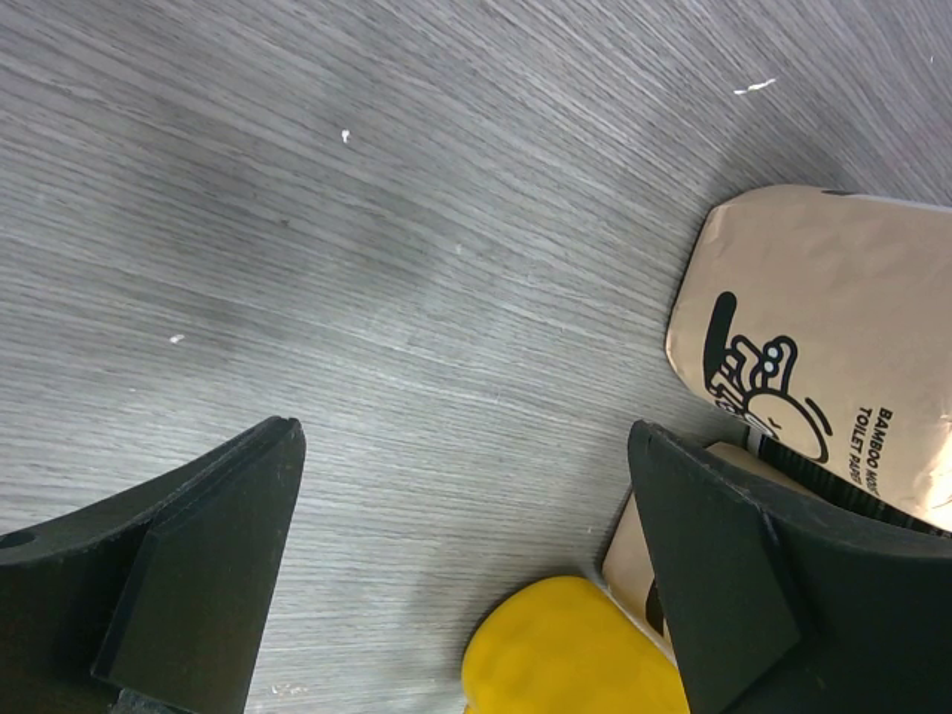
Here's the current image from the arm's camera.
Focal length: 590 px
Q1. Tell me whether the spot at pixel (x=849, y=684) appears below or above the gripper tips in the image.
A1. Below.

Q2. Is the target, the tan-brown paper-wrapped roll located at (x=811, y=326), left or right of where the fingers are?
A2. right

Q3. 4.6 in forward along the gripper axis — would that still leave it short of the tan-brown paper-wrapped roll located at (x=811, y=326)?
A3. Nope.

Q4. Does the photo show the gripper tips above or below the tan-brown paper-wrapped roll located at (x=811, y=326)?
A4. Below.

